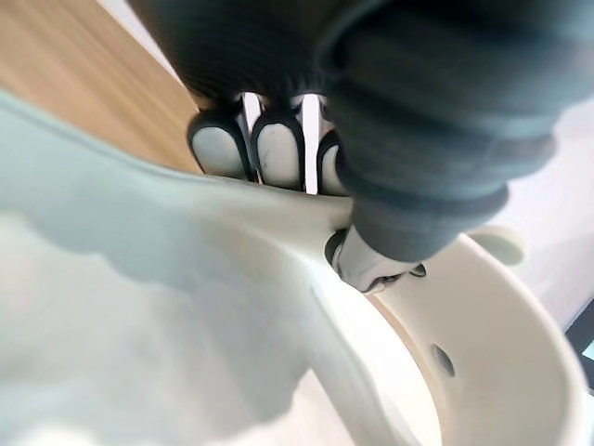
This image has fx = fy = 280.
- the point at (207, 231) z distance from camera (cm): 12.4
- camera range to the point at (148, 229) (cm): 12.0
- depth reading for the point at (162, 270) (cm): 11.9
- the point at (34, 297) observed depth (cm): 10.4
